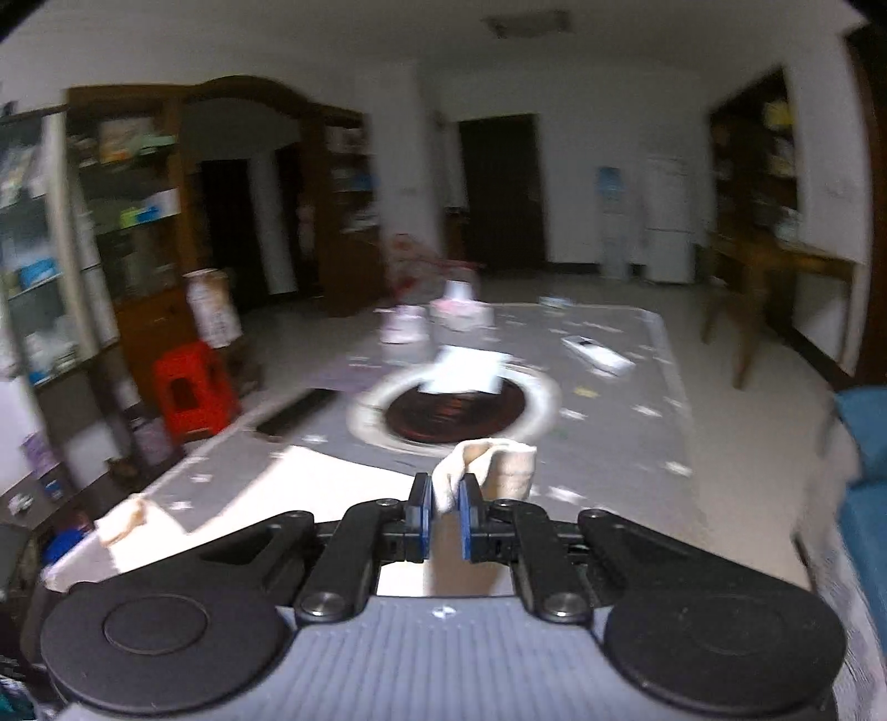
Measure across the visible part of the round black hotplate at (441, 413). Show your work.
Physical size ≈ 21.0 cm
Edges: (385, 418), (524, 408)
Size in pixels = √((524 − 385)² + (418 − 408)²) = 139 px
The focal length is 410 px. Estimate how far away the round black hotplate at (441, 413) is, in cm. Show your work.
Distance = focal length × physical size / size in pixels = 410 × 21.0 / 139 = 61.9 cm
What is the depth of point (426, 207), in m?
4.077
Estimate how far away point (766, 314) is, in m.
2.582
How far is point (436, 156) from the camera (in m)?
4.139
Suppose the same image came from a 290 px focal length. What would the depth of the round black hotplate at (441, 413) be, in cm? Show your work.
Distance = focal length × physical size / size in pixels = 290 × 21.0 / 139 = 43.8 cm
